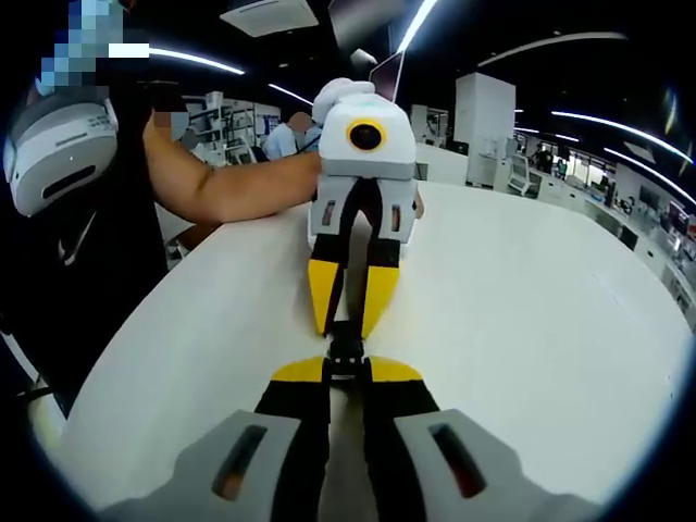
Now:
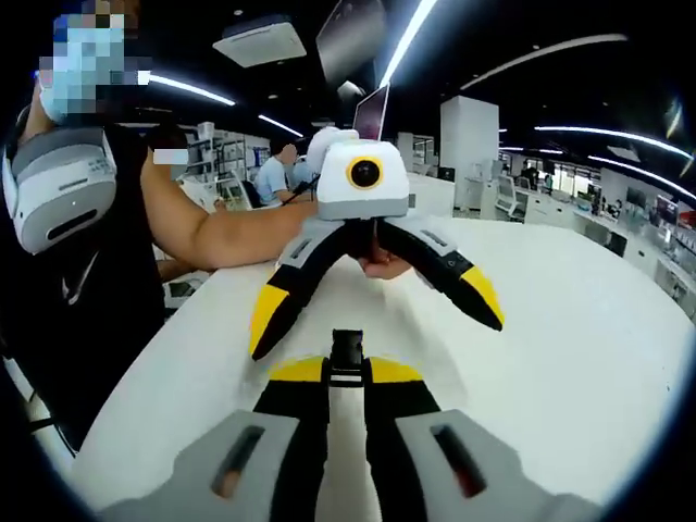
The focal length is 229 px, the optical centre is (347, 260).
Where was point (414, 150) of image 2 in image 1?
[428, 123]
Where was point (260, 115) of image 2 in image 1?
[270, 84]
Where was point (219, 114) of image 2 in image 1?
[227, 84]
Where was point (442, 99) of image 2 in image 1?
[457, 74]
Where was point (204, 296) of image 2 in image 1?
[206, 250]
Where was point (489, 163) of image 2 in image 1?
[504, 141]
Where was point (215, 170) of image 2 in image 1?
[224, 137]
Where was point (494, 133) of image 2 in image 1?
[509, 112]
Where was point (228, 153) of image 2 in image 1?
[238, 121]
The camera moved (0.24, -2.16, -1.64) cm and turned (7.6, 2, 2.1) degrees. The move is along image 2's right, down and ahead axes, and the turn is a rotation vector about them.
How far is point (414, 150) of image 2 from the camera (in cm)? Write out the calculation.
In image 1: (428, 123)
Lens distortion: too large to triangulate
Depth: about 539.9 cm
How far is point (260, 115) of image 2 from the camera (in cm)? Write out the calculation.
In image 1: (270, 84)
Lens distortion: too large to triangulate
Depth: about 466.7 cm
